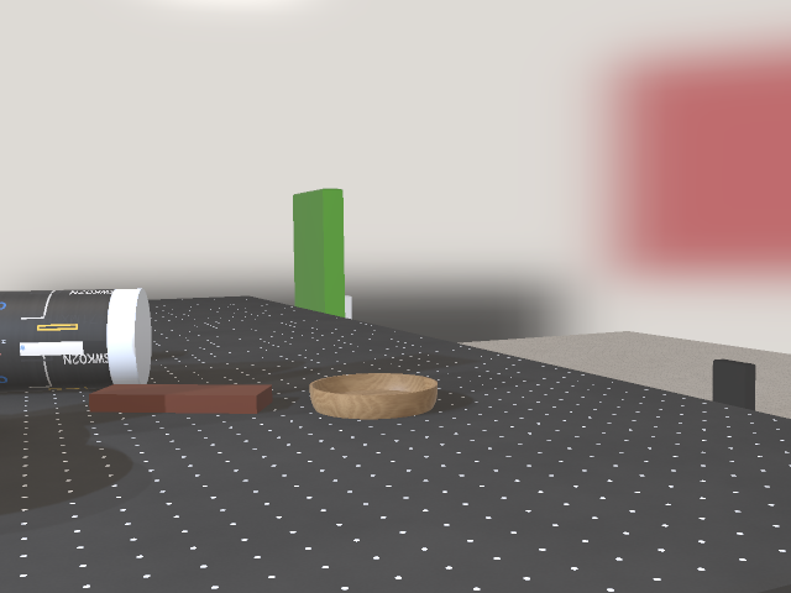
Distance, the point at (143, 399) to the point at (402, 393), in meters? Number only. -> 0.13
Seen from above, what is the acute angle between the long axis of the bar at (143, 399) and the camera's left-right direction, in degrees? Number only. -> 6
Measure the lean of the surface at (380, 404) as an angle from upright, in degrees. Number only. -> 6
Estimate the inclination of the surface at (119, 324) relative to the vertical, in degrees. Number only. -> 22
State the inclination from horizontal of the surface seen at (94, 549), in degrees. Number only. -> 0
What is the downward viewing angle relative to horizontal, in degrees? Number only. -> 4
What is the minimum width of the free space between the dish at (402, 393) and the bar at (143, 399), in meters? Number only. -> 0.02
